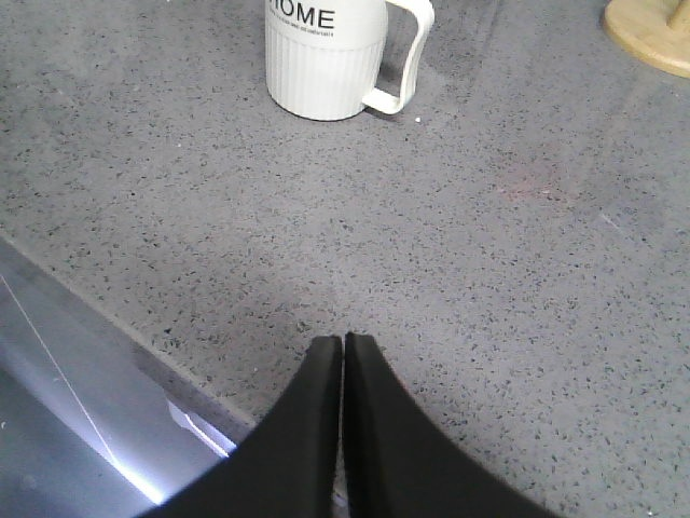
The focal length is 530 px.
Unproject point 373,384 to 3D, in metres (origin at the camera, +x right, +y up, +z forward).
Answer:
(0.005, -0.023, 0.089)

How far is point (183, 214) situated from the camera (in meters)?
0.292

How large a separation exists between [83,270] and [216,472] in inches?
8.88

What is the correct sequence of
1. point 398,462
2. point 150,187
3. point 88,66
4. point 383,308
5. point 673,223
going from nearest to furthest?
point 398,462 < point 383,308 < point 150,187 < point 673,223 < point 88,66

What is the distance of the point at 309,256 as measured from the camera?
0.284 meters

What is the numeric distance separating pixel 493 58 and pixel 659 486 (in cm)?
33.2

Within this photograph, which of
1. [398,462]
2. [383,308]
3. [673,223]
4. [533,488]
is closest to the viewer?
[398,462]

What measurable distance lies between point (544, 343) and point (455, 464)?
8.72 inches

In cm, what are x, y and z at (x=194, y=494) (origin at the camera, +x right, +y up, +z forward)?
(-1.7, -2.9, 6.2)

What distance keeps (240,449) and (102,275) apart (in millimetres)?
216

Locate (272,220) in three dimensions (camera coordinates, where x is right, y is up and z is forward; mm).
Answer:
(-39, 14, 297)

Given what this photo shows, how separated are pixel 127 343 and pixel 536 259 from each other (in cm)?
22.1

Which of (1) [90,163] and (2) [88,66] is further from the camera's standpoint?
(2) [88,66]

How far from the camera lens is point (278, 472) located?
6.6 centimetres

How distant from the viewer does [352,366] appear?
3.84 inches

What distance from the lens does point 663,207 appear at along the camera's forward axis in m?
0.347

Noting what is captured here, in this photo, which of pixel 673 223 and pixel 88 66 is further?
pixel 88 66

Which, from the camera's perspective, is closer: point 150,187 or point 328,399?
point 328,399

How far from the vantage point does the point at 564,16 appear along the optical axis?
19.76 inches

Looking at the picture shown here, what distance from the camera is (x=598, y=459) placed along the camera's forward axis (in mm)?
233

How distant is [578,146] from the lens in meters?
0.376

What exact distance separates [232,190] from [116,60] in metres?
0.148

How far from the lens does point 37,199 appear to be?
28.8 cm
